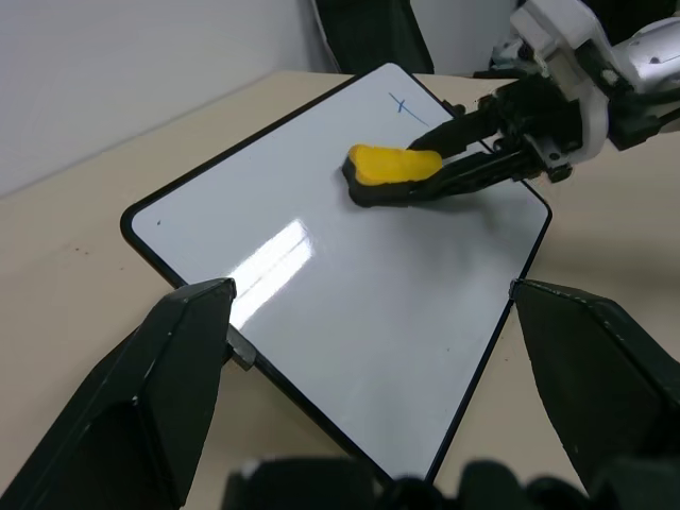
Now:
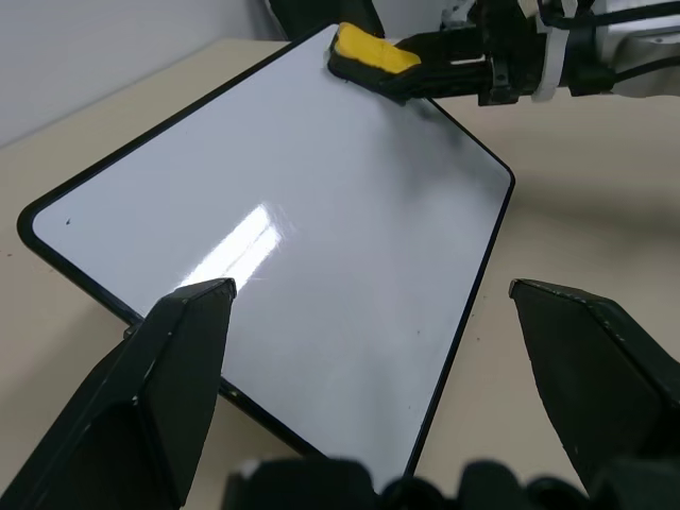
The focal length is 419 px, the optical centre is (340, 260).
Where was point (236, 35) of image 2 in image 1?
[292, 65]
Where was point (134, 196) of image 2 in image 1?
[211, 206]
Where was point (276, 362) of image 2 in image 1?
[321, 360]
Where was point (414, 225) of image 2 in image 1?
[452, 251]
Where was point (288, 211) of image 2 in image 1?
[339, 229]
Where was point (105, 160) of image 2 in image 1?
[190, 175]
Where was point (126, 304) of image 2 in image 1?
hidden
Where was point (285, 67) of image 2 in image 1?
[343, 102]
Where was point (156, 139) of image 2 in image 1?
[232, 159]
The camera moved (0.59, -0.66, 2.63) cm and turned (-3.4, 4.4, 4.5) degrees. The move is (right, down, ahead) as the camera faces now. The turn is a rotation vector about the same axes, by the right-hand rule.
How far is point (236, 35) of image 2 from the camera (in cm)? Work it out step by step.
Same point in image 1: (292, 65)
Lens distortion: small
Without the rotation = (292, 65) rotated by (3.4, -4.4, -4.5) degrees = (240, 37)
Shift in x = 240 - 236 = 4 px, too small to triangulate
Estimated depth ≈ 90.6 cm
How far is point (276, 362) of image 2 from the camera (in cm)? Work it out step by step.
Same point in image 1: (321, 360)
Lens distortion: small
Without the rotation = (321, 360) rotated by (3.4, -4.4, -4.5) degrees = (296, 337)
Shift in y = 337 - 362 = -25 px
Pixels from centre = 337 - 260 = 77 px
Depth = (focal length · move down - pixels from centre · move ahead) / shift = (419 · (-0.66) - 77 · 2.63) / (-25) = (-276.54 - 202.51) / (-25) = -479.05 / (-25) = 19.2 cm
